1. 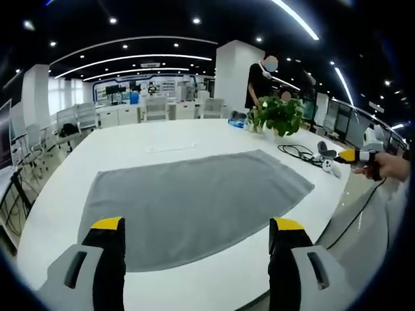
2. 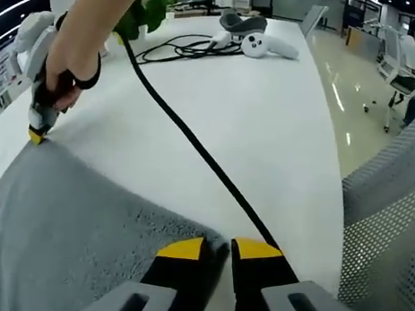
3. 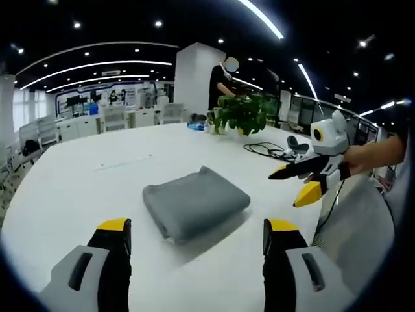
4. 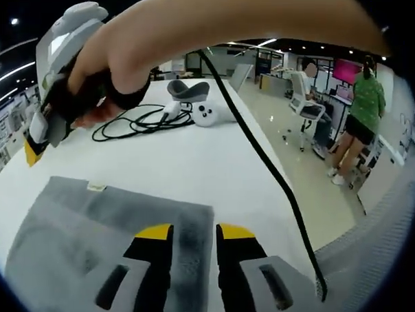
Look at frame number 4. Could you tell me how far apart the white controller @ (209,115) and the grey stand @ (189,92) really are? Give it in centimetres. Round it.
Roughly 17 cm.
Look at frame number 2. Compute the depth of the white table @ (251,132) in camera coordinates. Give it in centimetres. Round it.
Around 21 cm.
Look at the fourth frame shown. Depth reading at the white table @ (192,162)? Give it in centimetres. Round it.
24 cm.
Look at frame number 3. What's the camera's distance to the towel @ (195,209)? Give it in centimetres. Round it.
About 23 cm from the camera.
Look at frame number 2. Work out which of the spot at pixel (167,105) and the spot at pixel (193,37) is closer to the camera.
Looks like the spot at pixel (167,105).
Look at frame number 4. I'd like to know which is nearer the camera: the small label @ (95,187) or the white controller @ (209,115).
The nearer one is the small label.
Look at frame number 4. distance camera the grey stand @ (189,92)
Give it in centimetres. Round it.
The camera is 46 cm from the grey stand @ (189,92).
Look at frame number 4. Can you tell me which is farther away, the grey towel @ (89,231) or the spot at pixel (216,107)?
The spot at pixel (216,107), it's more distant.
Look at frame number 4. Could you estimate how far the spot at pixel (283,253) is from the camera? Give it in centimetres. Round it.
12 cm from the camera.
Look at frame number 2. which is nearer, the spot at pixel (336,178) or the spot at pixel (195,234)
The spot at pixel (195,234), it seems.
